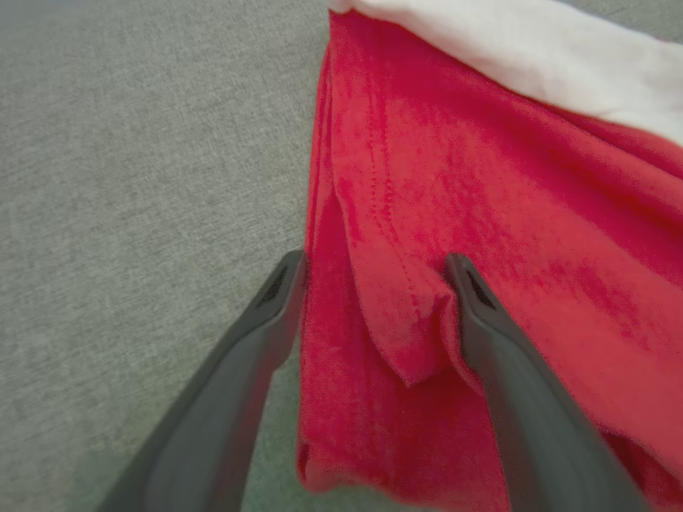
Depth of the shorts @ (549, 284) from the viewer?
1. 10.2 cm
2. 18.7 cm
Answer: 1
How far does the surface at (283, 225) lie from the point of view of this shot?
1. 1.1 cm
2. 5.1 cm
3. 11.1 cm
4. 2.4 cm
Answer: 3
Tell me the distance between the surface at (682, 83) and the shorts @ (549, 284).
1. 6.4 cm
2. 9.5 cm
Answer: 2
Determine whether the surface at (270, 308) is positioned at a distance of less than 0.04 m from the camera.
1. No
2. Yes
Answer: 1
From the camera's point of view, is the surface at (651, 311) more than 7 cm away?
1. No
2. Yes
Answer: 2
